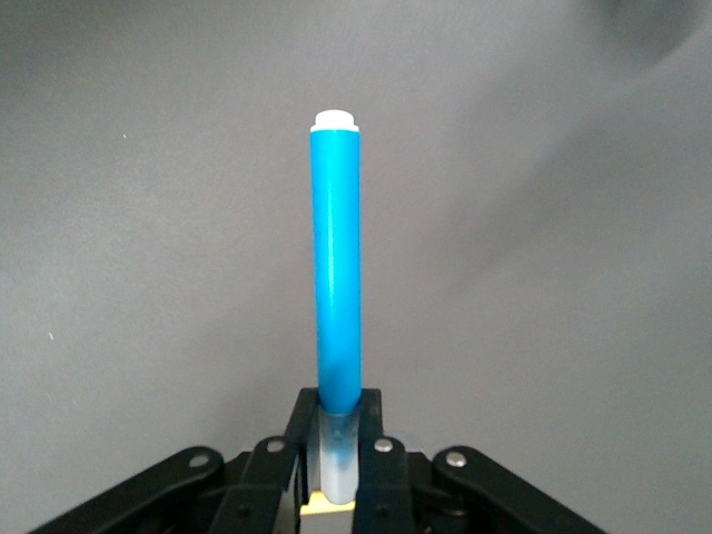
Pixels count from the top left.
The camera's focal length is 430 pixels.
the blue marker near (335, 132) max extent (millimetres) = 132
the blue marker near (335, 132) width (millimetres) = 14
